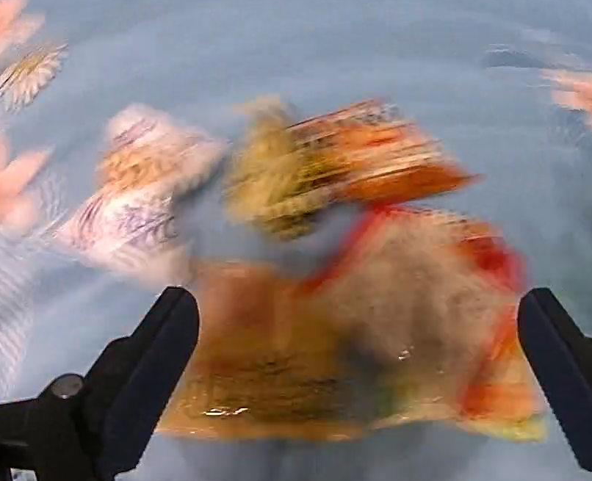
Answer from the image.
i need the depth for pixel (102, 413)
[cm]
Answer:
Roughly 7.2 centimetres from the viewpoint.
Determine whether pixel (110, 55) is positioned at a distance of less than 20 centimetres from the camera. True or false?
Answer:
false
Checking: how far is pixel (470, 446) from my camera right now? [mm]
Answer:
193 millimetres, roughly.
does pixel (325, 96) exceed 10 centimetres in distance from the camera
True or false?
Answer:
true
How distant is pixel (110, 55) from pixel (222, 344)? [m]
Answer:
approx 0.236 metres
